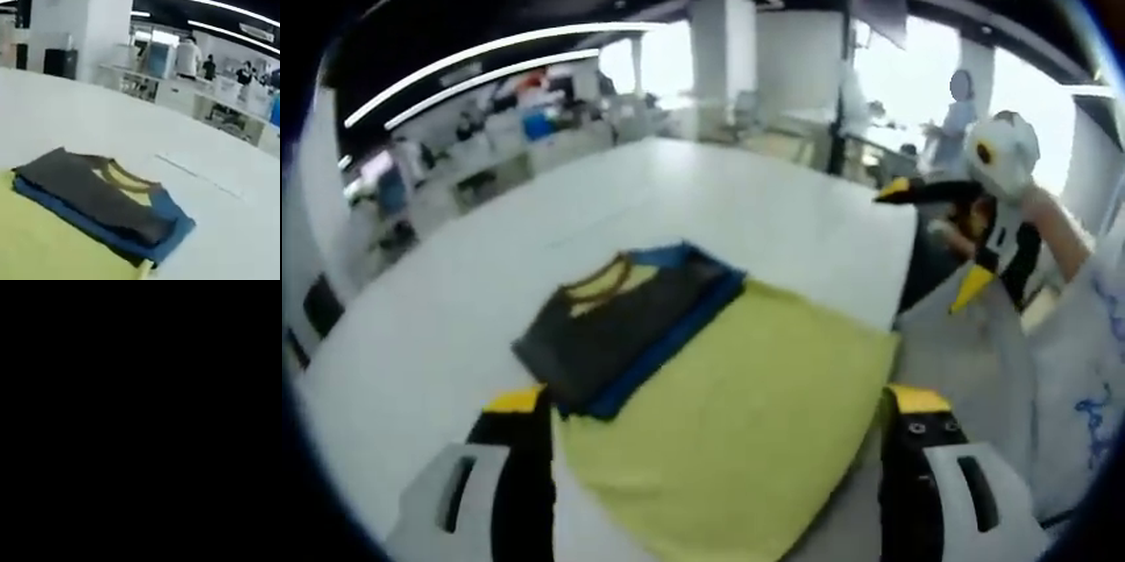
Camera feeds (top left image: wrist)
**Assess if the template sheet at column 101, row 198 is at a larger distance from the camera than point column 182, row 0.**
No

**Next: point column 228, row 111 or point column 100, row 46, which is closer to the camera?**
point column 100, row 46

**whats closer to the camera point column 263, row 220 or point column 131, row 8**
point column 263, row 220

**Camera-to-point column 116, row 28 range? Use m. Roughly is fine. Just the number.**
3.2

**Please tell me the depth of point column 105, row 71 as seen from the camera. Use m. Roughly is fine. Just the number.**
3.2

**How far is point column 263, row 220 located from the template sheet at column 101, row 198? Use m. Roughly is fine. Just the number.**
0.4

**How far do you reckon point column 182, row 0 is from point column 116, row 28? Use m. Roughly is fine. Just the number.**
3.0

